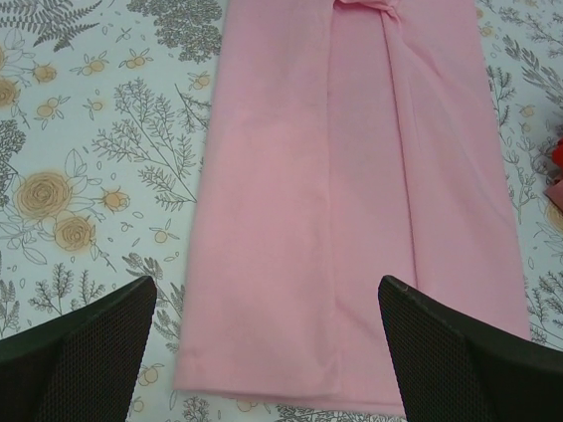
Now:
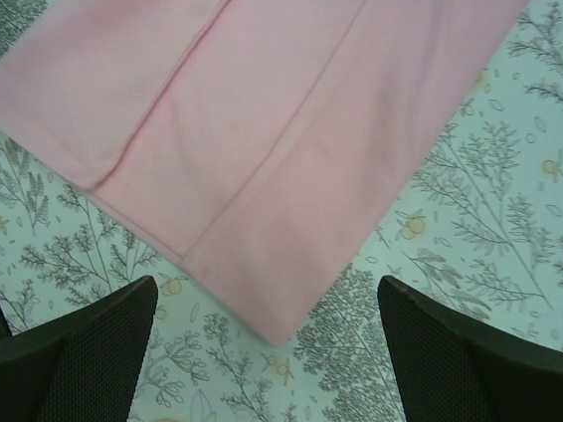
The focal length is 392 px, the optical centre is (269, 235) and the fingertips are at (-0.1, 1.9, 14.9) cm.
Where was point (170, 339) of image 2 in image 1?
out of view
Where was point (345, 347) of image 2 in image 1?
[324, 412]
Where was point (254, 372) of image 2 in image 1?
out of view
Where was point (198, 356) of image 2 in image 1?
out of view
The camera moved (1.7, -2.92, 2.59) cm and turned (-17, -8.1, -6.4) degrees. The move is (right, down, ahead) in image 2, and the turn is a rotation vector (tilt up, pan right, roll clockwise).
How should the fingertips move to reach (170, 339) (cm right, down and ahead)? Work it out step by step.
In image 1: out of view, so can't triangulate
Depth ≈ 26.0 cm
Right of the camera = (x - centre x) * depth / focal length = (170 - 269) * 26.0 / 392 = -6.6 cm
Down from the camera = (y - centre y) * depth / focal length = (339 - 235) * 26.0 / 392 = 6.9 cm
Offset = (right, down, depth) - fingertips = (-6.6, 6.9, 26.0) - (-0.1, 1.9, 14.9) = (-6.5, 5.0, 11.1) cm
Between the fingers? no
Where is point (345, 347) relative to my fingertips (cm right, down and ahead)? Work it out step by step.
In image 1: (324, 412)
Lens distortion: small
With the camera's turn undone = (324, 412) rotated by (17, 8.1, 6.4) degrees = (362, 296)
Disparity in y = 296 - 347 = -51 px
Pixels from centre = 296 - 235 = 61 px
Depth = (focal length * move down - pixels from centre * move ahead) / disparity = (392 * (-2.92) - 61 * 2.59) / (-51) = (-1144.64 - 157.99) / (-51) = -1302.63 / (-51) = 25.5 cm
Right of the camera = (x - centre x) * depth / focal length = (345 - 269) * 25.5 / 392 = 4.9 cm
Down from the camera = (y - centre y) * depth / focal length = (347 - 235) * 25.5 / 392 = 7.3 cm
Offset = (right, down, depth) - fingertips = (4.9, 7.3, 25.5) - (-0.1, 1.9, 14.9) = (5.0, 5.4, 10.6) cm
Between the fingers? no
